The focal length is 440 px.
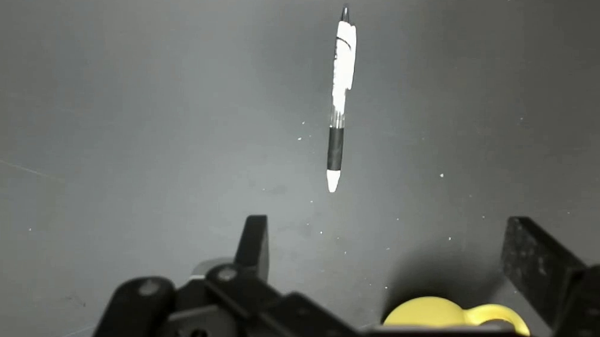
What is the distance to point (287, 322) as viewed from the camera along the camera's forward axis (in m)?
0.088

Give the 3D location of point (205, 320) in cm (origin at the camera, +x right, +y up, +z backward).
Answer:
(-2.4, -3.9, -11.1)

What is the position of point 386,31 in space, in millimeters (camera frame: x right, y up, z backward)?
(63, 101, -324)

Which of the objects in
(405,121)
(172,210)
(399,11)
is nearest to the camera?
(399,11)

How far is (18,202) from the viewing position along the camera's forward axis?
14.53 inches

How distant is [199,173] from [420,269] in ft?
0.689

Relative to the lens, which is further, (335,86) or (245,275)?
(335,86)

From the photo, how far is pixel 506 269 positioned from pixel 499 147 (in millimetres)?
218

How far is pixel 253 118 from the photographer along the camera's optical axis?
1.132ft

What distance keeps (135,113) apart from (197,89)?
5.2 cm

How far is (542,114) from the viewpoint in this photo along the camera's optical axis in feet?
1.119

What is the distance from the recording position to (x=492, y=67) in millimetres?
331

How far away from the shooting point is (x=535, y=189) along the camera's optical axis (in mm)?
362

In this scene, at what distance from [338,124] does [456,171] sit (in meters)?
0.106

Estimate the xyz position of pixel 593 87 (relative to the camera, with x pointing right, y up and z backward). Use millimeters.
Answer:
(225, 62, -334)

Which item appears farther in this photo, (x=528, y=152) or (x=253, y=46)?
(x=528, y=152)

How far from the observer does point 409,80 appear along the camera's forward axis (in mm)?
335

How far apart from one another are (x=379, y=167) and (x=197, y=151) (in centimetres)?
14.8

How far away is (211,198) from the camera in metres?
0.367

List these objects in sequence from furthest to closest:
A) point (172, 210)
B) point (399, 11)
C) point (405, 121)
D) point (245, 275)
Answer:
1. point (172, 210)
2. point (405, 121)
3. point (399, 11)
4. point (245, 275)

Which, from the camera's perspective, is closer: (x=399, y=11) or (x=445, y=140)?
(x=399, y=11)

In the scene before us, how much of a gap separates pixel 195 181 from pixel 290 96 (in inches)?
4.17

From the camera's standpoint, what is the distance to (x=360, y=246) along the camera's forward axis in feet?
1.250
